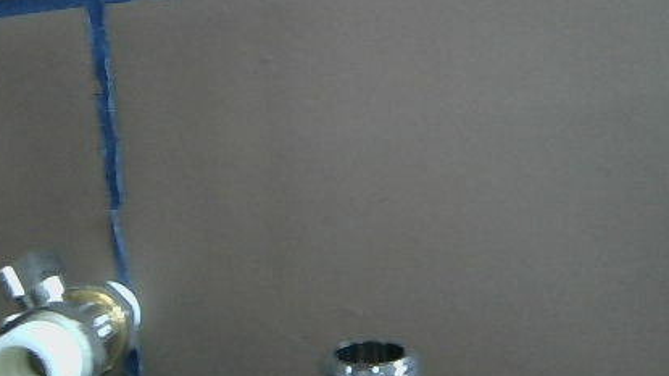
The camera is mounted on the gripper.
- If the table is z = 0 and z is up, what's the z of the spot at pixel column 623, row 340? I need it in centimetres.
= 0.0
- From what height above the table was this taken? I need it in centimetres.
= 35.6
